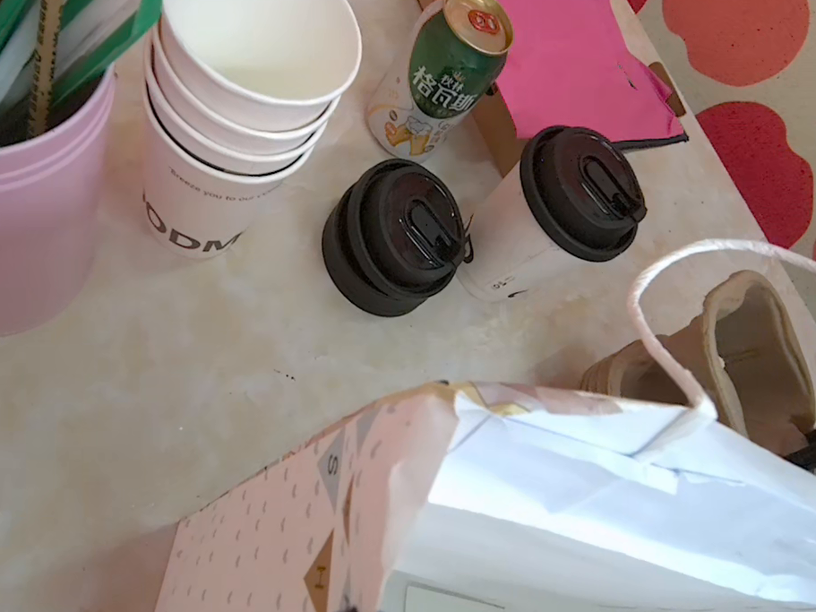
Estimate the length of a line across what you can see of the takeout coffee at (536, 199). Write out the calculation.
Physical size ~ 7.2 cm
Endpoints: (520, 159), (564, 271)
Size in the image = sqrt((564 - 520)**2 + (271 - 159)**2) = 120 px
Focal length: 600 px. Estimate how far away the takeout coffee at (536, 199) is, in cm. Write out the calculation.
Depth = focal length * physical size / size in the image = 600 * 7.2 / 120 = 36.0 cm
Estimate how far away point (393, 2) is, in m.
0.55
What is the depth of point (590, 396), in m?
0.12
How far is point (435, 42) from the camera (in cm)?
39.4
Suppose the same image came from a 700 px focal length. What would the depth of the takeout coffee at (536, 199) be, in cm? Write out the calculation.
Depth = focal length * physical size / size in the image = 700 * 7.2 / 120 = 42.0 cm
